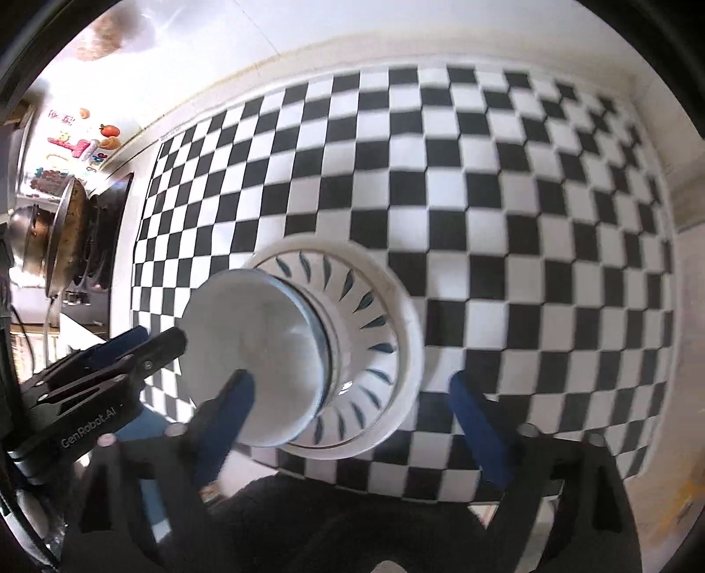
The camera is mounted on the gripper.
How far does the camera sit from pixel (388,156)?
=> 10.1 inches.
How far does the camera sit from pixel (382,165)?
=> 10.2 inches.
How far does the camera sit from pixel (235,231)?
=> 12.3 inches.
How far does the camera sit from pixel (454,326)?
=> 9.1 inches.
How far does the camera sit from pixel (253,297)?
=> 6.7 inches.
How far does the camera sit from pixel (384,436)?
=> 7.8 inches.
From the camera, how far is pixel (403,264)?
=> 9.8 inches.
